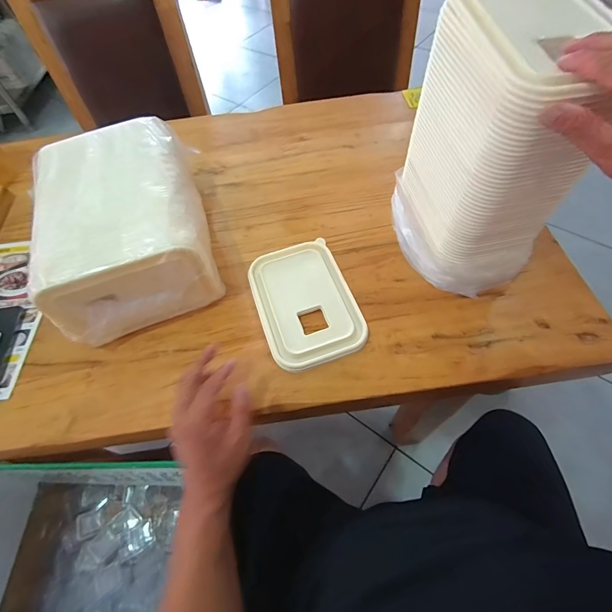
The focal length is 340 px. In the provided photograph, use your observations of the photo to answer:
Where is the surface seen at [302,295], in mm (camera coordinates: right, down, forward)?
(-5, -16, 499)

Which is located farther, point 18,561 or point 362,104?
point 362,104

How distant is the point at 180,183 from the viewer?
1.541 ft

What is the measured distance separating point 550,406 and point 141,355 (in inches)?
51.77

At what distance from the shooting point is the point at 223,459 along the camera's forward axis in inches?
12.77

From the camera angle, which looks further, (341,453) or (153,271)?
(341,453)

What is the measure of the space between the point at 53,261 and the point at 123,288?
7.6cm

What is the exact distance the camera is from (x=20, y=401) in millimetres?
451

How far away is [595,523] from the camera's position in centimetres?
104.1

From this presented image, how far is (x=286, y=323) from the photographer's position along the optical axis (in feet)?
1.568

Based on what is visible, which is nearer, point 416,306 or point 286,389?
point 286,389

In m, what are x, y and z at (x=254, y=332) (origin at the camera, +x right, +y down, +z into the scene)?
(-0.073, 0.037, 0.487)

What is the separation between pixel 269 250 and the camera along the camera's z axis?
0.567 m

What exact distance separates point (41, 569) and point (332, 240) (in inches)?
27.98

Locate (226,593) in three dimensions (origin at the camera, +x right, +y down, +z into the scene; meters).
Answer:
(-0.072, 0.261, 0.311)

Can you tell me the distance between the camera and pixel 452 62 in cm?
37.2

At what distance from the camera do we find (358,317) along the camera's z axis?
477 mm

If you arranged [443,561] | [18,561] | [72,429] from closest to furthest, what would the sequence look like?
1. [443,561]
2. [72,429]
3. [18,561]

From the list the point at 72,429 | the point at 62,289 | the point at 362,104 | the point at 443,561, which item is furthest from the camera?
the point at 362,104

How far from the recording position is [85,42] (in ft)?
3.261

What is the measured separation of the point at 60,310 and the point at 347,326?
0.356 m

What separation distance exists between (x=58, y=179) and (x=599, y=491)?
1.586 meters

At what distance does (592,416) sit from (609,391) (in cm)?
10.1
